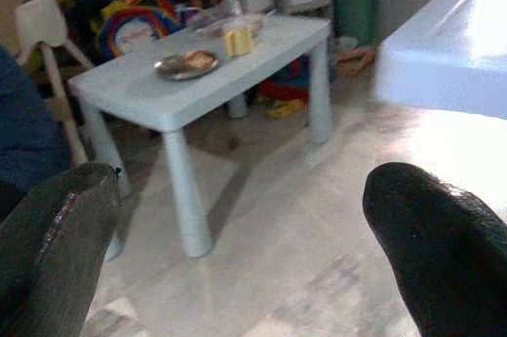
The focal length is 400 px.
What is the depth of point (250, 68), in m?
1.052
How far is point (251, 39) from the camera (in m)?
1.137
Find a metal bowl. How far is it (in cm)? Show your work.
Position in the image: (193, 63)
Endpoints: (157, 72), (218, 59)
Size in pixels = sqrt((218 - 157)^2 + (72 - 59)^2) = 62 px
Actual size ≈ 16.9 cm
Distance from the camera = focal length * actual size / size in pixels = 400 * 16.9 / 62 = 109.0 cm
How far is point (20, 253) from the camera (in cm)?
6.2
